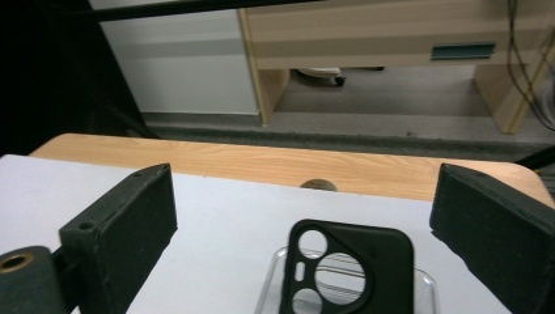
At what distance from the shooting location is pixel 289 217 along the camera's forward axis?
0.308 meters

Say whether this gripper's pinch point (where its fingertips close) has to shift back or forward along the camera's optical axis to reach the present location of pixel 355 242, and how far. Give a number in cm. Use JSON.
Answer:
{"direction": "forward", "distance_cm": 6.2}

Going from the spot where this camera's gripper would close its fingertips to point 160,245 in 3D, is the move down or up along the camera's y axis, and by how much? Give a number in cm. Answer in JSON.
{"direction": "down", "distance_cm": 1.7}

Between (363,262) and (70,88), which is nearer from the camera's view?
(363,262)

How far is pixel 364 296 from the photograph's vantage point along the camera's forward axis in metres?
0.162

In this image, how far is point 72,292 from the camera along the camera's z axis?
5.7 cm

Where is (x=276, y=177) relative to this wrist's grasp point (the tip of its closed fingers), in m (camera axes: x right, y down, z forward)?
(-0.008, 0.019, 0.277)

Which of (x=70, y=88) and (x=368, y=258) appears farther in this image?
(x=70, y=88)

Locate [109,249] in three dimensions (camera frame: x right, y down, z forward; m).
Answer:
(-0.036, 0.020, 0.060)

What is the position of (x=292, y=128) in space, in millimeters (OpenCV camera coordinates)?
(90, -157, 1553)

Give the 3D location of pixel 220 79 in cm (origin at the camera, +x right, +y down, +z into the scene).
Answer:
(-29.0, -41.2, 148.6)

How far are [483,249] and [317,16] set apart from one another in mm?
1276

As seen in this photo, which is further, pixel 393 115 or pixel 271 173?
pixel 393 115

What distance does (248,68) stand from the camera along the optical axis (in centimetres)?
141.1

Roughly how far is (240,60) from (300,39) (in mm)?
314

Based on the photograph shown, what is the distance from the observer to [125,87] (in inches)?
54.55

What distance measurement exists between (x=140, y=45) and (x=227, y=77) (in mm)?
486

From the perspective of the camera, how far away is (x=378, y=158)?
384mm

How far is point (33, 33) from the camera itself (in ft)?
3.726

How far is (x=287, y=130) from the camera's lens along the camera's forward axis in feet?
5.093

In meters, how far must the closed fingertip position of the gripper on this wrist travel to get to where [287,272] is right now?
0.094

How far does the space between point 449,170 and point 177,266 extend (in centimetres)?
26.9

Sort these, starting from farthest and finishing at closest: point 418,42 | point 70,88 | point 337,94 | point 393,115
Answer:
point 337,94
point 393,115
point 70,88
point 418,42

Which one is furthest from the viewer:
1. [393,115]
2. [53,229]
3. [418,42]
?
[393,115]

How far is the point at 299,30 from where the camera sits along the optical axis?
124.7 cm

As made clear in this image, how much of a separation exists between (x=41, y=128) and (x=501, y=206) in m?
1.618

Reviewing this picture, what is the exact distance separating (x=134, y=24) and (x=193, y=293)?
1.537 m
